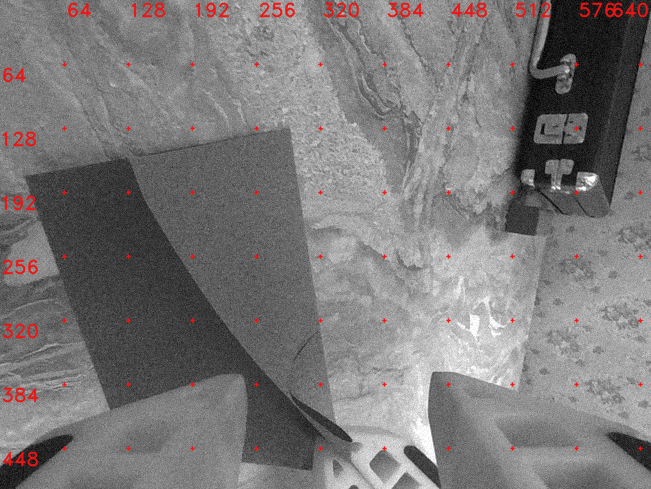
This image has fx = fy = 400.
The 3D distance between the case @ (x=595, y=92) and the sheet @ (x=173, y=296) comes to 38.7 centimetres.
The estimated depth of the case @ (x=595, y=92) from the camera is 34.8 centimetres.
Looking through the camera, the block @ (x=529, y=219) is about 39.7 centimetres away.
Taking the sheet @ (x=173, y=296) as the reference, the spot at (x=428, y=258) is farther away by 15.1 centimetres.
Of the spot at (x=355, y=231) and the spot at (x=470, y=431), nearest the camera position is the spot at (x=470, y=431).
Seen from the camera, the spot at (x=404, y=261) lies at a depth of 26.6 centimetres.
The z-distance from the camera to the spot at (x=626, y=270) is 55.8 centimetres.
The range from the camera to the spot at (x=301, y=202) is 18.5 centimetres.
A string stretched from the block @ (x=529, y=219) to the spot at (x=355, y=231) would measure 25.6 centimetres.
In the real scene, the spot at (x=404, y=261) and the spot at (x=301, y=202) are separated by 10.7 centimetres, point to point.
